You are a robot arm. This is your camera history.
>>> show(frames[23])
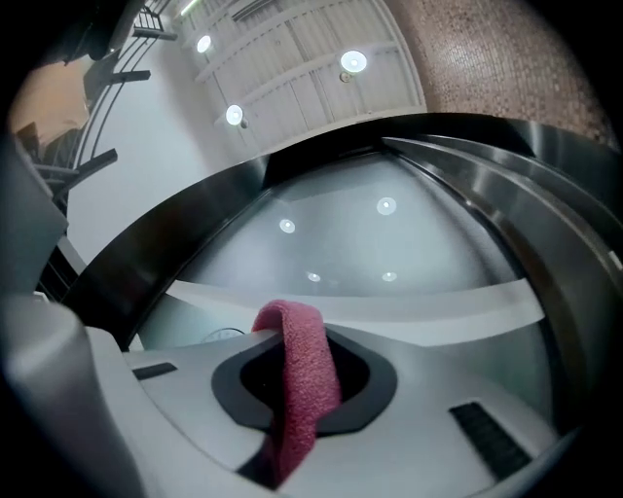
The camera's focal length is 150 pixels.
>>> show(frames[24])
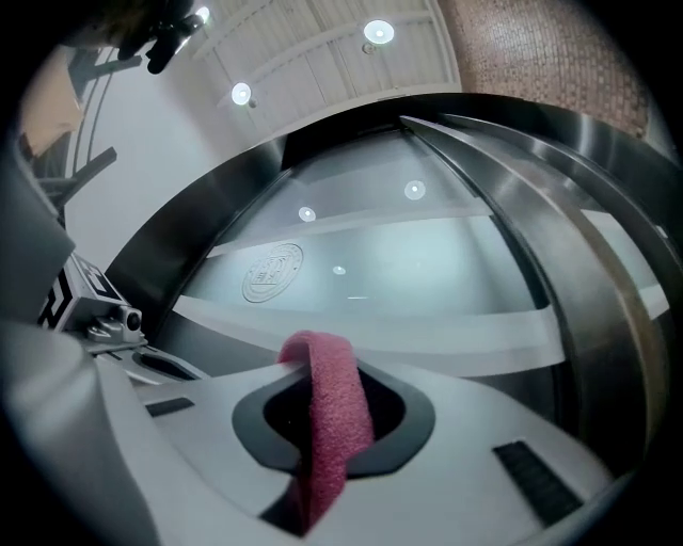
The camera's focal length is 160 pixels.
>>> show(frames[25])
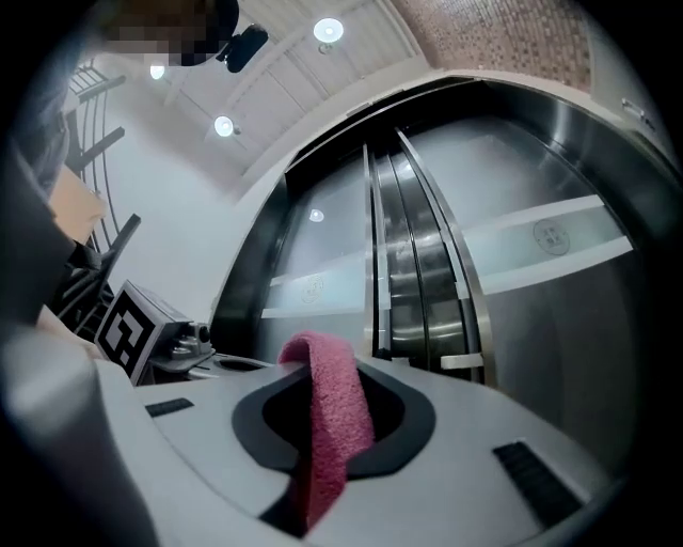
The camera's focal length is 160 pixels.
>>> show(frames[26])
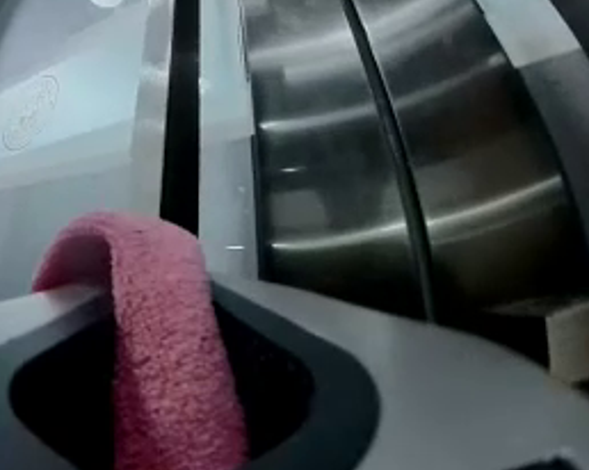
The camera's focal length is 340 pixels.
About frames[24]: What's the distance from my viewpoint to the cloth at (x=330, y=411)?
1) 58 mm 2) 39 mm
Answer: 1
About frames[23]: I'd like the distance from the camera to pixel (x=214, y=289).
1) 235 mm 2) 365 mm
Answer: 1
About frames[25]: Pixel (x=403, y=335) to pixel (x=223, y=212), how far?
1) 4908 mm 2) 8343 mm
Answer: 1
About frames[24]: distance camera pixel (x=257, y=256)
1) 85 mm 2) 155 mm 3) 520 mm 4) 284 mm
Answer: 4
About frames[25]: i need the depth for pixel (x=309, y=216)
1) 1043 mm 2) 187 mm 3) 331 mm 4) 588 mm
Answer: 1
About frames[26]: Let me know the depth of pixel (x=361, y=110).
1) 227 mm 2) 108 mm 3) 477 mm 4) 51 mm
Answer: 1
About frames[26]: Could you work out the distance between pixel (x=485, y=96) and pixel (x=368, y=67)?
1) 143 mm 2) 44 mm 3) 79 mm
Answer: 3
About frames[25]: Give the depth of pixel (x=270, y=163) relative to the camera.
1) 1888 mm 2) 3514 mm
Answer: 2
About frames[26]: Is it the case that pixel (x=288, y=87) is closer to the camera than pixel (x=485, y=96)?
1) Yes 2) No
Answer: 2
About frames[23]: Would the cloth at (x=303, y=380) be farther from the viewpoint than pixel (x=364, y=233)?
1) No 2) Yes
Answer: 1
